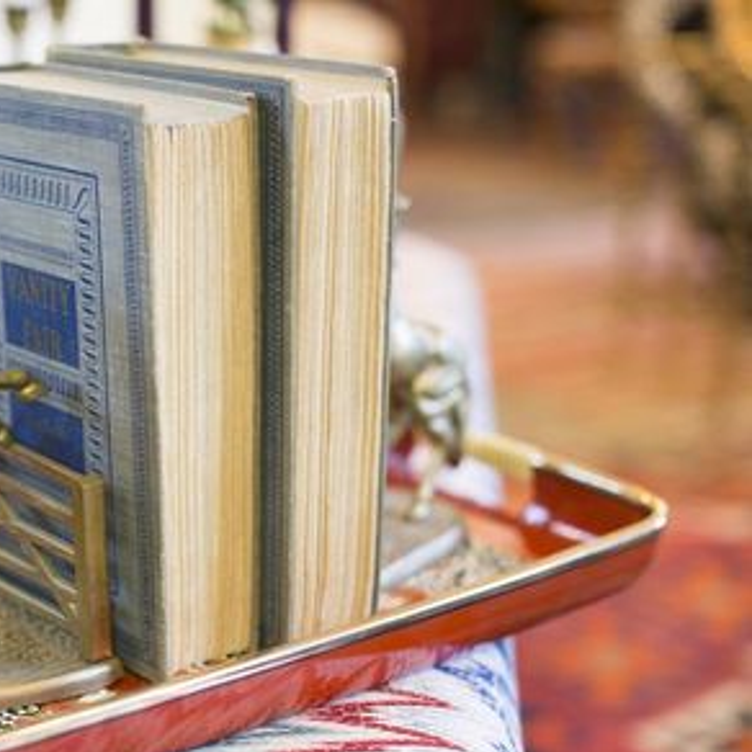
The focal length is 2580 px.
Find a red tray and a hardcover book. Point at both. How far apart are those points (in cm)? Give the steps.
Red tray: pixel (127, 717), depth ~ 92.2 cm
Hardcover book: pixel (119, 320), depth ~ 94.8 cm
Offset in the image plane ~ 14.3 cm
Depth offset = 94.8 - 92.2 = 2.6 cm
Straight-line distance = sqrt(offset in the image plane**2 + depth offset**2) = sqrt(14.3**2 + 2.6**2) = 14.5 cm
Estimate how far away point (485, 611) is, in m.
1.037
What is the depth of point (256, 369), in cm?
97.1
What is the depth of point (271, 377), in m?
0.972
